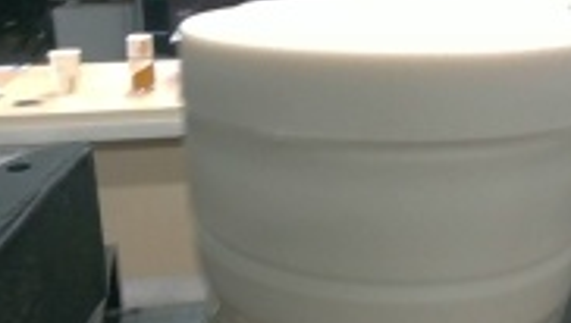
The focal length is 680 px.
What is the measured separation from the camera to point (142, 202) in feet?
4.594

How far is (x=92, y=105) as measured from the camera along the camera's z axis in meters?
1.423

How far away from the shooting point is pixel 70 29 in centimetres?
404.1

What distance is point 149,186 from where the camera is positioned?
4.564 ft

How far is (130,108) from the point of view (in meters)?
1.371

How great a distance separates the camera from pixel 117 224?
4.630ft

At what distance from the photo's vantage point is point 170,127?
4.437ft

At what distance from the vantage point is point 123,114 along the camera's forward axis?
135.4 cm
